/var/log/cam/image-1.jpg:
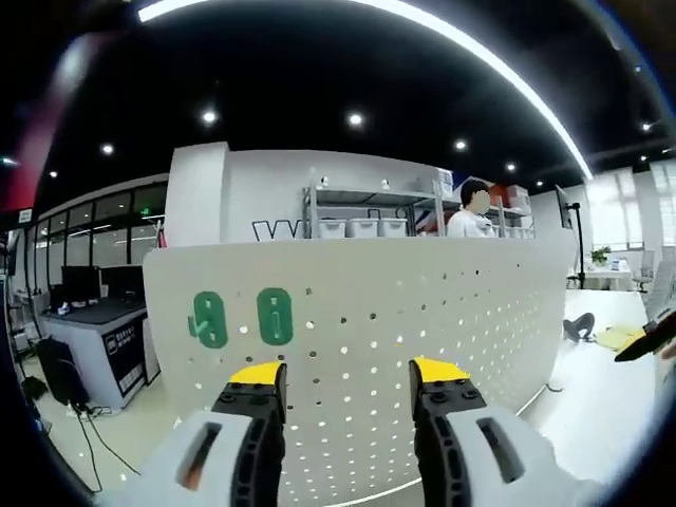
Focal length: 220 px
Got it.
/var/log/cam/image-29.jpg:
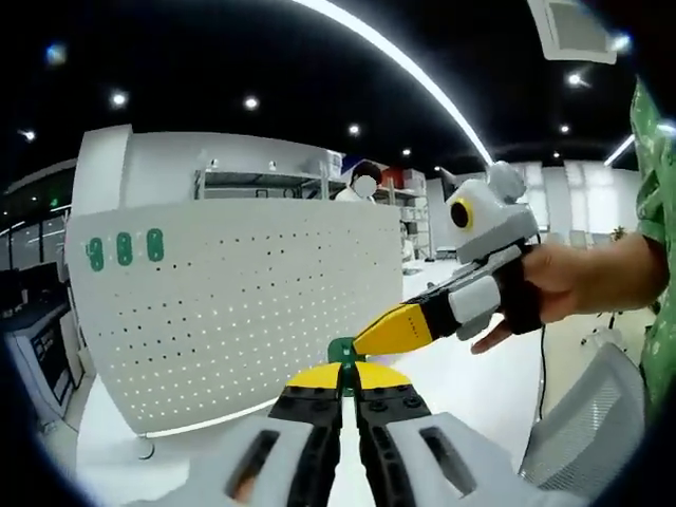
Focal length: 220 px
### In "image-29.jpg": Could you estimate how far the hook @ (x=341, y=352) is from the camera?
about 5 inches

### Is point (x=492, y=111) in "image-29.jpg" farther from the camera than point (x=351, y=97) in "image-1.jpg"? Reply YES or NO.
YES

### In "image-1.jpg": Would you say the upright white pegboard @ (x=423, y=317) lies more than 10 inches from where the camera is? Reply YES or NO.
NO

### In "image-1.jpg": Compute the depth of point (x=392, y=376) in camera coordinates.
about 7 inches

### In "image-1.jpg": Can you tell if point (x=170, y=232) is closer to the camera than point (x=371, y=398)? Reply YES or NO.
NO

